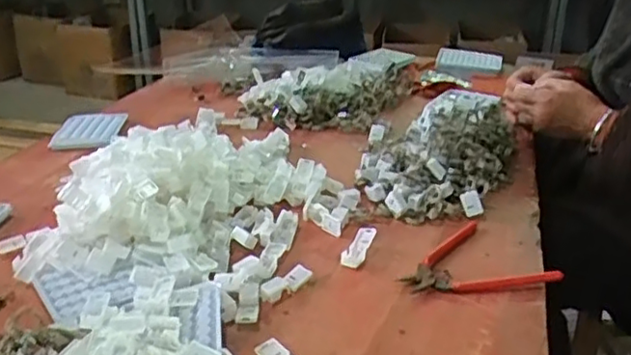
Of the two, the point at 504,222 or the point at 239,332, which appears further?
the point at 504,222

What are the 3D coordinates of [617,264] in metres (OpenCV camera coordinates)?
(0.400, 0.115, 0.844)

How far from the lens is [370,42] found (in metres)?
2.208

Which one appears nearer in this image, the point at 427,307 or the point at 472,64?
the point at 427,307

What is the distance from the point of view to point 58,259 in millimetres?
607

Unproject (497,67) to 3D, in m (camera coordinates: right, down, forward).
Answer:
(0.359, -0.218, 1.260)

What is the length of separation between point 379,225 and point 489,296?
0.157 metres

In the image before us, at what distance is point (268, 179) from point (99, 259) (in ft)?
0.731

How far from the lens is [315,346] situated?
0.524m

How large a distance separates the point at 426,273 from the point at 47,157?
562mm

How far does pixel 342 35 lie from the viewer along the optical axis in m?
1.191

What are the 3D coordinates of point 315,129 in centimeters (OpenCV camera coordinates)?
(-0.1, -7.2, 96.8)

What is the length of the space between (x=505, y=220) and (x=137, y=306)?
1.344 ft

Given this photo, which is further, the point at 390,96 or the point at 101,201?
the point at 390,96

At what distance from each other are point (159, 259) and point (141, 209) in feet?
0.182

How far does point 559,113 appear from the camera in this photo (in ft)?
2.921

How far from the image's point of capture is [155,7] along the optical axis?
2551mm

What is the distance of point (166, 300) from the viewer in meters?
0.553

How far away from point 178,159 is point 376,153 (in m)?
0.250

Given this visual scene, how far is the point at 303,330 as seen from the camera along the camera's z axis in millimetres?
544

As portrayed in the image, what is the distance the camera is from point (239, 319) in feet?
1.812

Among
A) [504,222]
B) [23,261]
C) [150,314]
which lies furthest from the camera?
[504,222]

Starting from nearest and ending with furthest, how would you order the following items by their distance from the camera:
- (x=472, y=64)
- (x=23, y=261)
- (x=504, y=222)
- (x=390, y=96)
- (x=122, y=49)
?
(x=23, y=261) < (x=504, y=222) < (x=390, y=96) < (x=472, y=64) < (x=122, y=49)
